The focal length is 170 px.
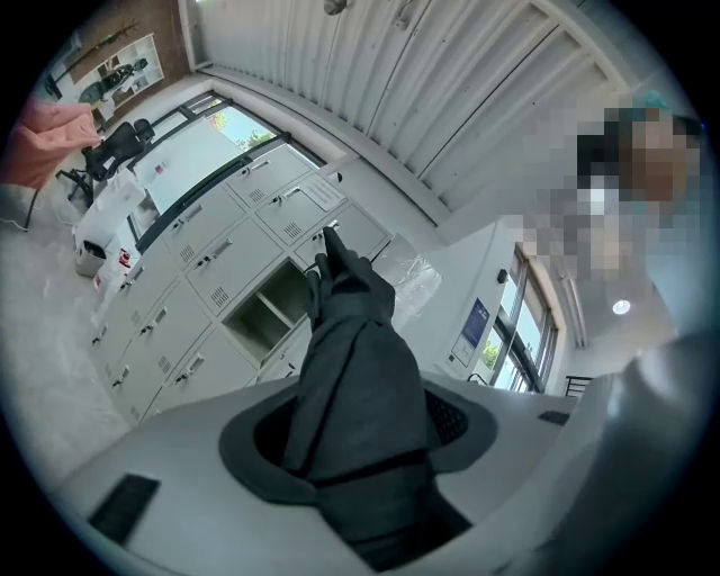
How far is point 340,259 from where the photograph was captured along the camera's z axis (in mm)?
121

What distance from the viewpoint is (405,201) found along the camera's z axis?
5.250ft

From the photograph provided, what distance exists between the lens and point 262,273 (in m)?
0.67

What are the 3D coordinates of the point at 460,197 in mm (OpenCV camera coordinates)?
(992, -878, 1425)

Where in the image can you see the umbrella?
(353, 383)

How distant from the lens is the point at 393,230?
1.47 meters

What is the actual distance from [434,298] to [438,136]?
4.784 ft

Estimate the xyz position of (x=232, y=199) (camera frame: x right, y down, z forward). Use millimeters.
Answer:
(-645, -436, 680)

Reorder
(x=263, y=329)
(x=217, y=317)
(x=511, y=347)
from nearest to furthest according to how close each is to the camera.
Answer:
1. (x=217, y=317)
2. (x=263, y=329)
3. (x=511, y=347)

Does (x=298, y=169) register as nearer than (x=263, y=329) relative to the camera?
Yes

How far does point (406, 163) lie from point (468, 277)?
1381mm

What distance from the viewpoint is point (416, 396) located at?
0.07 meters

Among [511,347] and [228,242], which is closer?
[228,242]

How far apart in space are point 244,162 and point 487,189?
2.35 metres

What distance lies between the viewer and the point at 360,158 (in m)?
1.57

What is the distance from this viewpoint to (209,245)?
615 millimetres

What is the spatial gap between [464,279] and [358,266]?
185.2 cm

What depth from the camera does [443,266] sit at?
156.6 cm
